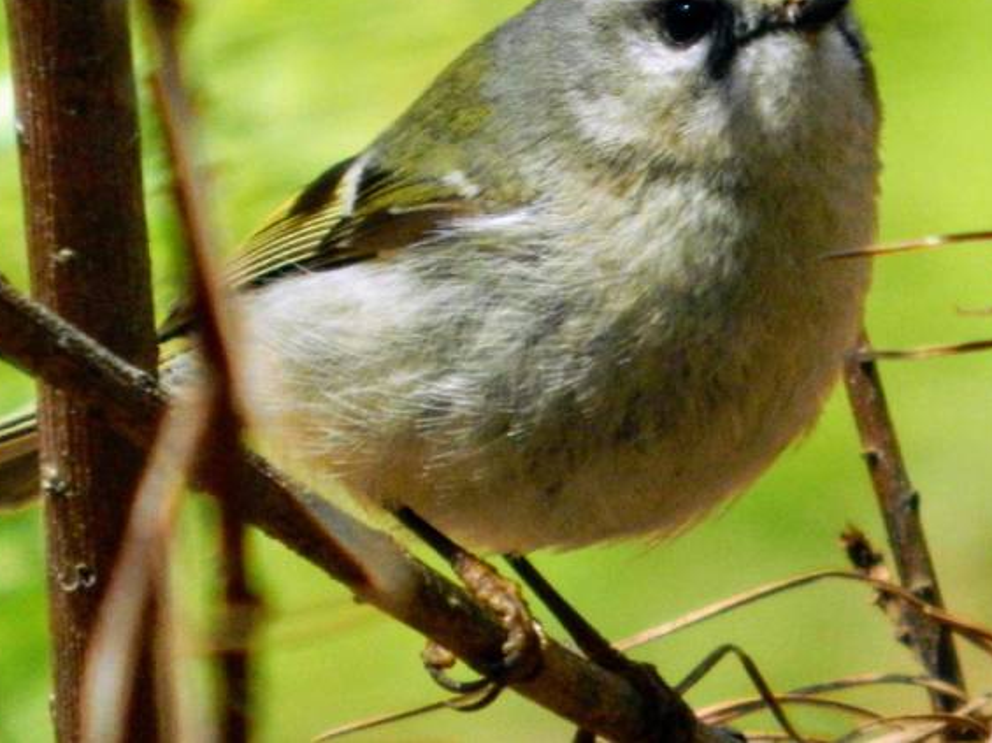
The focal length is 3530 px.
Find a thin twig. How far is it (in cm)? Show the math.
Location: (899, 531)
Endpoints: (866, 336), (945, 712)
Span in pixels = √((945 - 866)² + (712 - 336)²) = 384 px
True span ≈ 3.1 cm
Distance = focal length × true span / span in pixels = 3530 × 3.1 / 384 = 28.5 cm
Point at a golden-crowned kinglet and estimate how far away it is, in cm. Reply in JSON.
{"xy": [573, 255], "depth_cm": 31.9}
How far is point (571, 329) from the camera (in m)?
0.31
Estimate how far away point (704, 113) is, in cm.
32.7
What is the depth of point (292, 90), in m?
0.33
